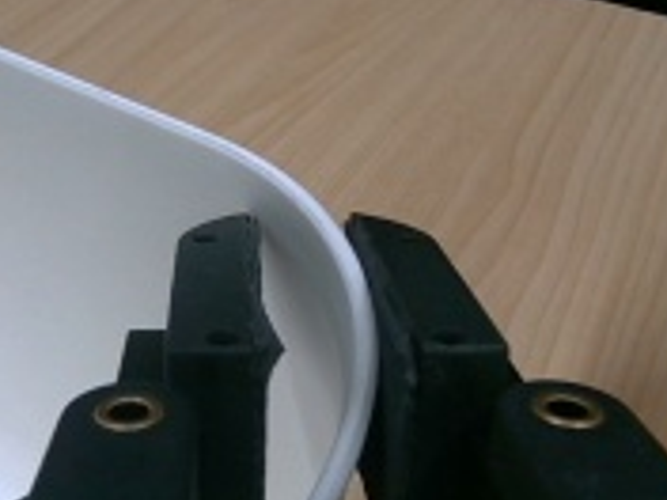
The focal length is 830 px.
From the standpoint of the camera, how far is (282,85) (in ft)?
1.21

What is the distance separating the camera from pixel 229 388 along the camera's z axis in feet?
0.27

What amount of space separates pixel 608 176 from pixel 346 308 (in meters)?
0.26

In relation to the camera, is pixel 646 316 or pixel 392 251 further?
pixel 646 316

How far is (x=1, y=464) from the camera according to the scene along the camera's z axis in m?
0.22

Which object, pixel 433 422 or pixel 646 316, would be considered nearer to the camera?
pixel 433 422

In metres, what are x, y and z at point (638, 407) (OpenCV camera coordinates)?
(0.092, 0.048, 0.256)

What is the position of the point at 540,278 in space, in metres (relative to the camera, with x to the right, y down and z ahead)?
(0.070, 0.010, 0.293)

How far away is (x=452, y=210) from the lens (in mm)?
315

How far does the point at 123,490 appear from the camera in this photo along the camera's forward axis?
2.47 inches

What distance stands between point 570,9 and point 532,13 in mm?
19

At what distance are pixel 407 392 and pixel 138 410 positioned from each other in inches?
1.08

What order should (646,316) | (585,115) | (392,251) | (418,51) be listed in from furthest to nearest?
(418,51) → (585,115) → (646,316) → (392,251)

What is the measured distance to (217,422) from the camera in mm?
83

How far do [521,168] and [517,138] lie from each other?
0.02 meters

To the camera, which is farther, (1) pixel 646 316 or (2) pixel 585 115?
(2) pixel 585 115

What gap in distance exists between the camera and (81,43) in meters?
0.39

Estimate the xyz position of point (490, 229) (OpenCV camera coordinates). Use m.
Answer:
(0.056, -0.007, 0.309)

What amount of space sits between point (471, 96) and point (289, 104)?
0.256 ft

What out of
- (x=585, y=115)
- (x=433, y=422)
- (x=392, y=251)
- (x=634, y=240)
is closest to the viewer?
(x=433, y=422)

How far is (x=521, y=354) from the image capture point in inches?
10.54

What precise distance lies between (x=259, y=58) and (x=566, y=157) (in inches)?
5.58

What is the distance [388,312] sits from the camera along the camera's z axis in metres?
0.09
